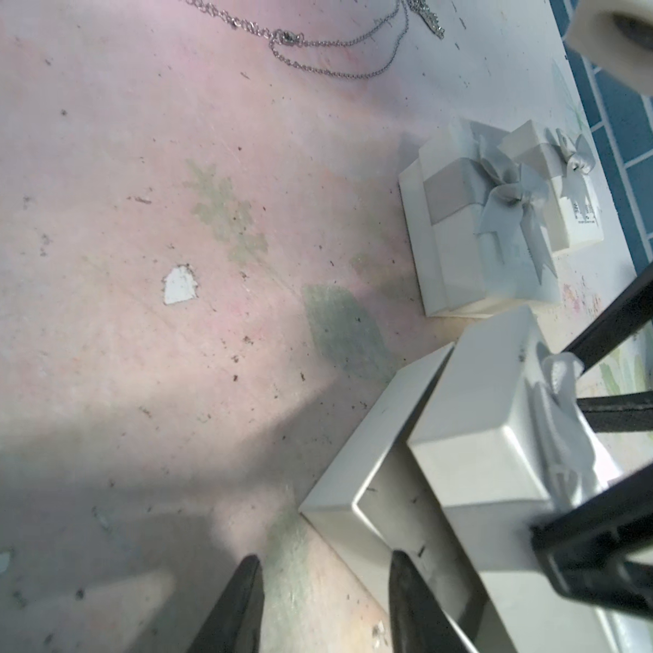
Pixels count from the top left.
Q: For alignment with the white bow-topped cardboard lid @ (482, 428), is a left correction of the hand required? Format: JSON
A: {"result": false}
